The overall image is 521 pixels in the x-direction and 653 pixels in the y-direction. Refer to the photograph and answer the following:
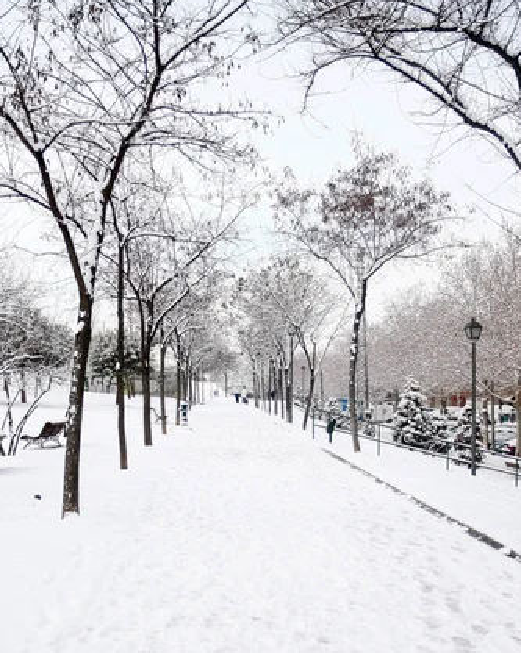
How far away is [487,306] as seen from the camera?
35.3m

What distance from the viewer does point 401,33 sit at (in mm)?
7520

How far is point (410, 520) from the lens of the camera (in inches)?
384

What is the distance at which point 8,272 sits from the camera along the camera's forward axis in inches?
724

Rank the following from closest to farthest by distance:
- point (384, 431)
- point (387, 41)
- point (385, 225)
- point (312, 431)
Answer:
point (387, 41), point (385, 225), point (312, 431), point (384, 431)

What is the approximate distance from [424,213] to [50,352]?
1720 centimetres

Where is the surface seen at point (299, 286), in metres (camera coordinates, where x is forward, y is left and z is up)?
(34.96, -2.21, 2.30)

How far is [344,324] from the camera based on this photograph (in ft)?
130

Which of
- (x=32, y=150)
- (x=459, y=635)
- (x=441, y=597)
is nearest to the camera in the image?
(x=459, y=635)

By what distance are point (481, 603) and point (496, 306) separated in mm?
26982

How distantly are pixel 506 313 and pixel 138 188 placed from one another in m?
20.0

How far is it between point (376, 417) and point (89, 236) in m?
43.8

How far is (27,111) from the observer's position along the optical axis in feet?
27.9

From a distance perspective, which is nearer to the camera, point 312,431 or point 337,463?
point 337,463

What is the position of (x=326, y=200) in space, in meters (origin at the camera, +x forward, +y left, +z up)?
(22.97, -2.46, 4.75)

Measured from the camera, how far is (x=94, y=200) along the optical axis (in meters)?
13.5

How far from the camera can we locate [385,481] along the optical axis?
13.8 meters

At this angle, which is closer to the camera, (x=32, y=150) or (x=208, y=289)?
(x=32, y=150)

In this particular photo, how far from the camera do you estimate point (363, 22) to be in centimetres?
713

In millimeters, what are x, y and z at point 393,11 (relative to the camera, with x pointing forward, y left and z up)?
(6987, -1522, 3621)

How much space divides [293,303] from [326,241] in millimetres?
12061

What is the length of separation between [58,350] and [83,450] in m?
13.3

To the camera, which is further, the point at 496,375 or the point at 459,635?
the point at 496,375
